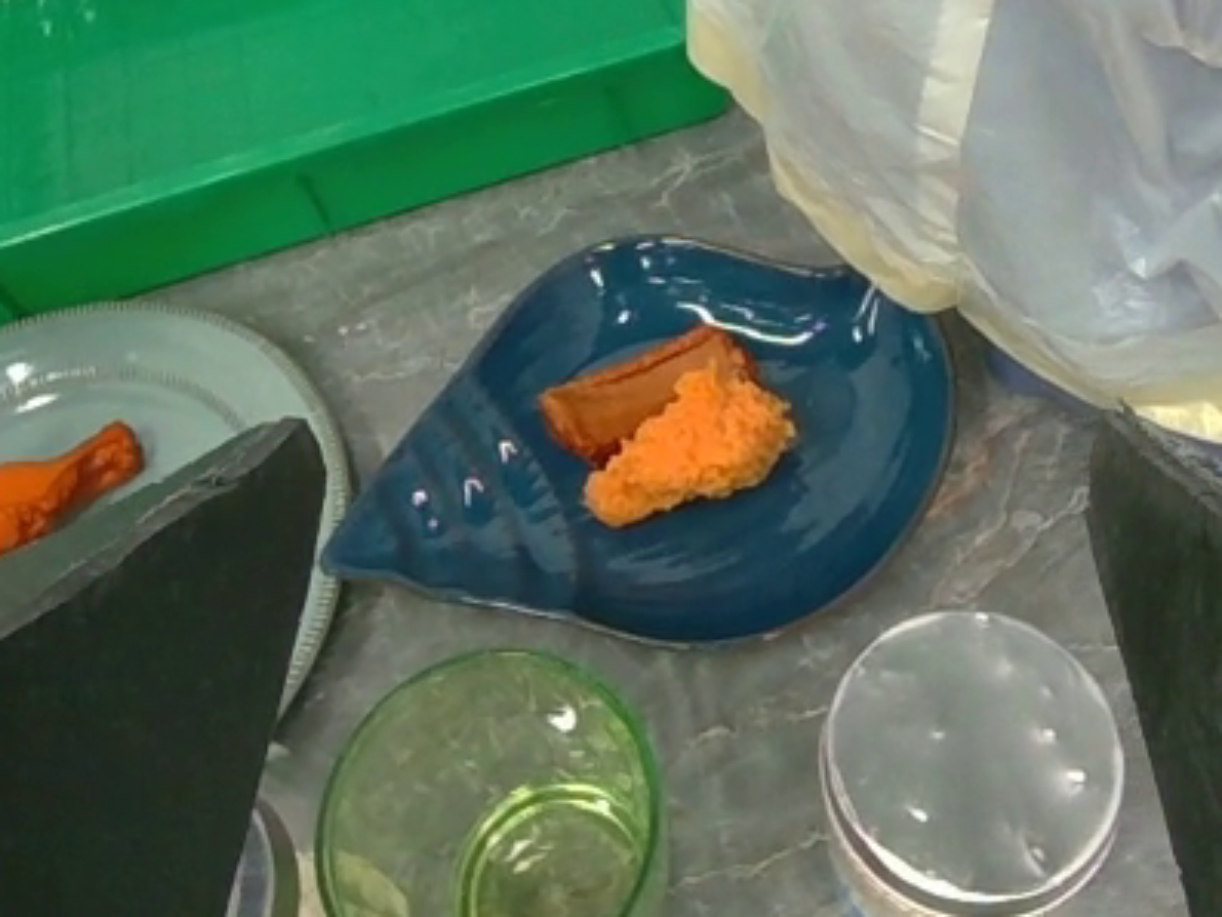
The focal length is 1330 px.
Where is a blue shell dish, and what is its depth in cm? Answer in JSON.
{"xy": [469, 527], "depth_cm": 44.3}
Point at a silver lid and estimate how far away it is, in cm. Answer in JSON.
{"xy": [964, 752], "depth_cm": 25.5}
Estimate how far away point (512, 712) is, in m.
0.36
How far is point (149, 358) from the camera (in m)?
0.50
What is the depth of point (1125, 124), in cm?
28.3
